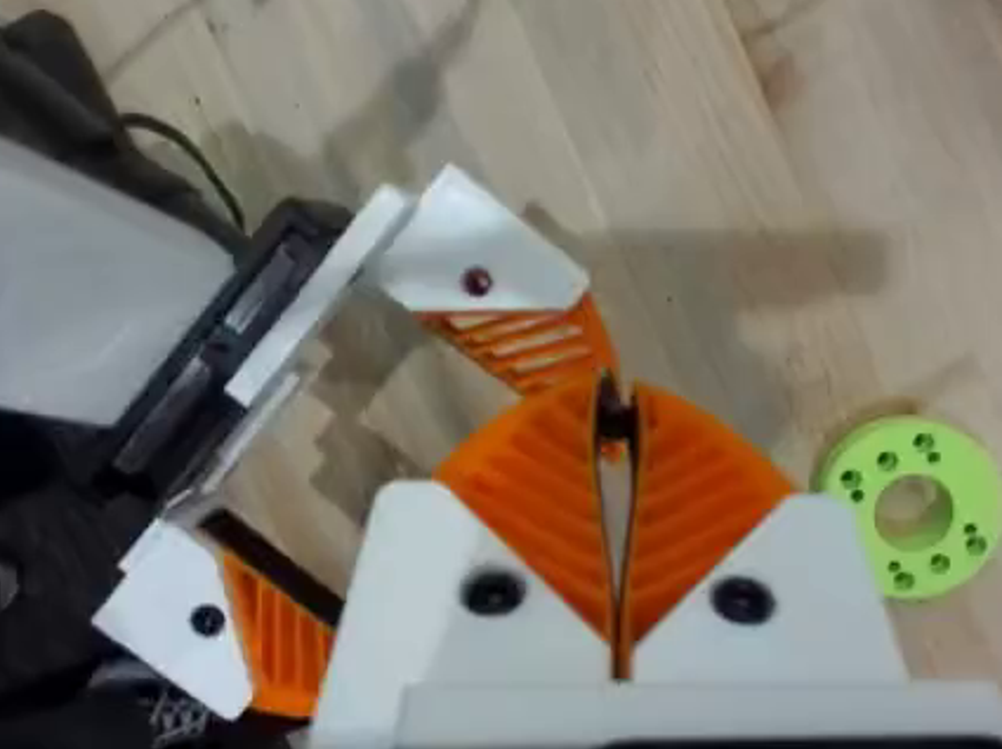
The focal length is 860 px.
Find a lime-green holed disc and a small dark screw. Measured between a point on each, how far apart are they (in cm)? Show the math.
Lime-green holed disc: at (908, 462), depth ~ 40.6 cm
Small dark screw: at (208, 618), depth ~ 25.8 cm
Difference across the image ~ 26.5 cm
Depth difference = 40.6 - 25.8 = 14.8 cm
Straight-line distance = sqrt(difference across the image**2 + depth difference**2) = sqrt(26.5**2 + 14.8**2) = 30.4 cm
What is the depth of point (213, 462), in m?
0.265
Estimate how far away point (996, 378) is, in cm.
42.0
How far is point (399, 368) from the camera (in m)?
0.426
